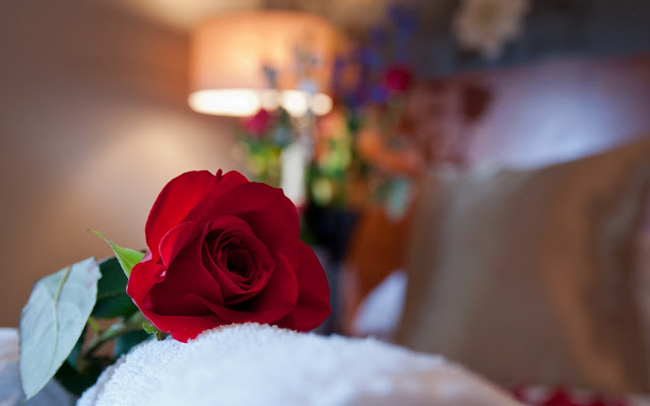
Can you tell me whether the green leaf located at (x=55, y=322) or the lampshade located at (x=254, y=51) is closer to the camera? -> green leaf
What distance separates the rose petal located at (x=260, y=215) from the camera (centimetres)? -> 43
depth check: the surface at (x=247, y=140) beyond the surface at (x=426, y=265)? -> Yes
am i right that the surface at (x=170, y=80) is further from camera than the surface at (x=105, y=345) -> Yes
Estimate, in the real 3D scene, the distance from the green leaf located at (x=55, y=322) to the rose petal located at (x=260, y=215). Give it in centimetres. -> 11
